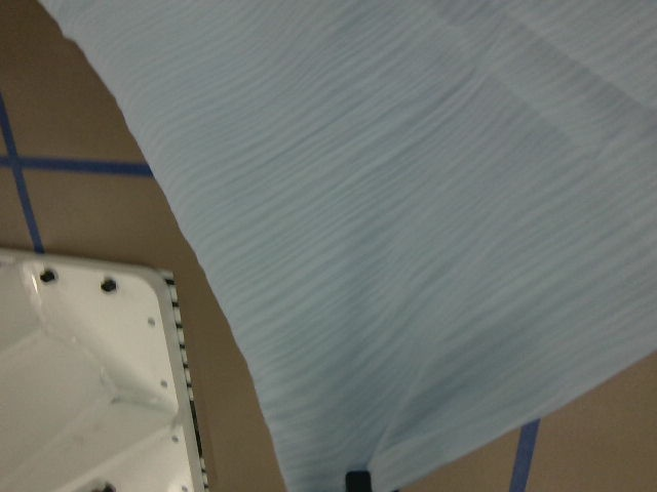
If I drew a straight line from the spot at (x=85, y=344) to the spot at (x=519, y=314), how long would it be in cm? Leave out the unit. 35.3
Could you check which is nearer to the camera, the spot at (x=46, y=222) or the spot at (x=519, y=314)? spot at (x=519, y=314)
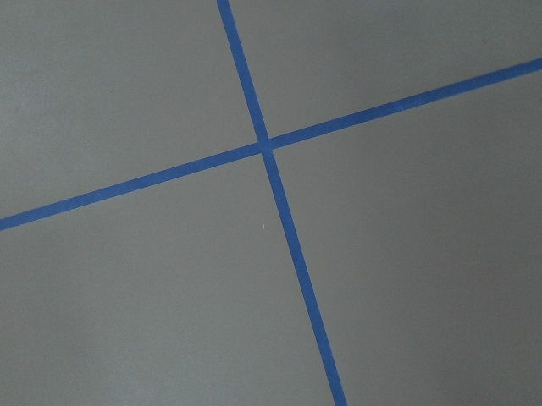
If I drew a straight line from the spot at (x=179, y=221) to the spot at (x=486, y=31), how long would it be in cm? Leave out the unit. 31.0
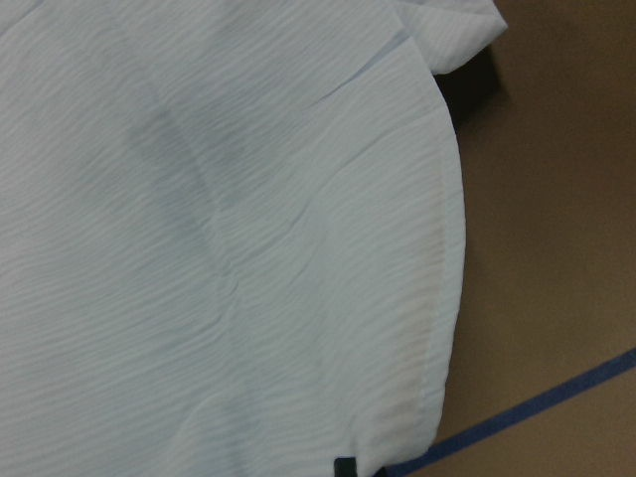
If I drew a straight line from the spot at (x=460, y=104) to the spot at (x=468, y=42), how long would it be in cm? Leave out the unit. 3.4
